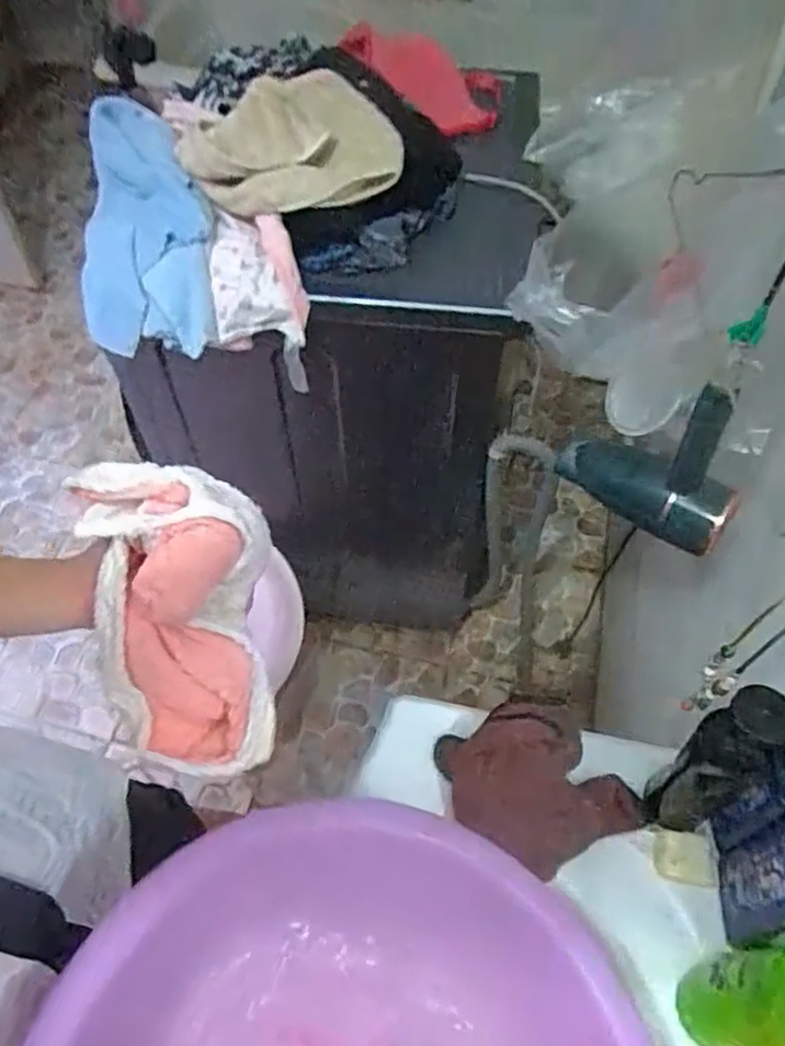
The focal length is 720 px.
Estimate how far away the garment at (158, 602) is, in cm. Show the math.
Endpoints: (159, 465), (220, 779)
Physical span ≈ 20.3 cm
Span in pixels = √((220 − 159)² + (779 − 465)²) = 320 px
Depth = focal length × physical span ÷ span in pixels = 720 × 20.3 ÷ 320 = 45.7 cm
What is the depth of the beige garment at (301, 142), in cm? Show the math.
Endpoints: (178, 161), (398, 131)
Physical span ≈ 27.6 cm
Span in pixels = √((398 − 178)² + (161 − 131)²) = 222 px
Depth = focal length × physical span ÷ span in pixels = 720 × 27.6 ÷ 222 = 89.5 cm
